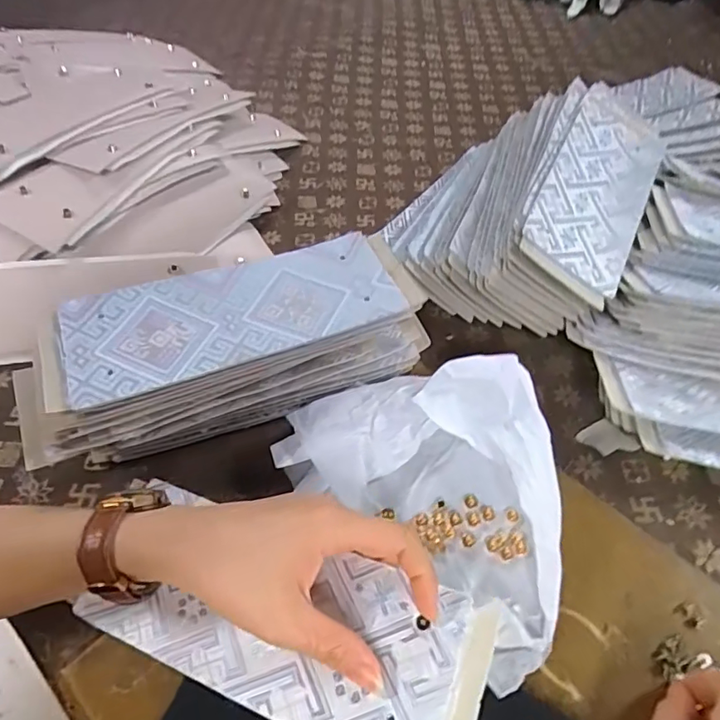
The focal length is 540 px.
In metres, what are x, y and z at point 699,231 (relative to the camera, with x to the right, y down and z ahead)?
(0.280, -0.106, 0.444)

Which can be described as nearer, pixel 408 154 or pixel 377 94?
pixel 408 154

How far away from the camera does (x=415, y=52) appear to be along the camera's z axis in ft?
2.997

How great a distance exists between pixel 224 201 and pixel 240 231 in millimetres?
35

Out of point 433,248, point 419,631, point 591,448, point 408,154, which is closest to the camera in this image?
point 419,631

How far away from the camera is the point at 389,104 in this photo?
78.6cm

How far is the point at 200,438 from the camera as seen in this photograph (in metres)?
0.401

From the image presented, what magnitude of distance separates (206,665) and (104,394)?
0.163m

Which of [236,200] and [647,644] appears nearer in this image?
[647,644]

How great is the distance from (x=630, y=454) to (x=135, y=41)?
2.660 ft

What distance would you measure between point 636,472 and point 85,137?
58.1 cm

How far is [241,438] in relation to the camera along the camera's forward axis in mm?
416

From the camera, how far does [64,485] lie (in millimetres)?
384

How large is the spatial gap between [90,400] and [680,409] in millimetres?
398

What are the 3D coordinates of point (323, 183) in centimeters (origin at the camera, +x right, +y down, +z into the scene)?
(-4.3, -20.9, 63.9)

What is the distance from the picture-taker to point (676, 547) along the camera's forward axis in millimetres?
374

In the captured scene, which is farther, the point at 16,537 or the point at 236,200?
the point at 236,200

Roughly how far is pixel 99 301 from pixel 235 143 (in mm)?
325

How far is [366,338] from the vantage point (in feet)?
1.316

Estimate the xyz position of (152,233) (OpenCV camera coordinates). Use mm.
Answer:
(-200, -122, 518)

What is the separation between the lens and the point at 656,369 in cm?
43.3

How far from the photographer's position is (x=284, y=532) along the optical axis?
0.274 meters

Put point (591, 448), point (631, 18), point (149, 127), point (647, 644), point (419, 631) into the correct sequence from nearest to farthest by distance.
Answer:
1. point (419, 631)
2. point (647, 644)
3. point (591, 448)
4. point (149, 127)
5. point (631, 18)
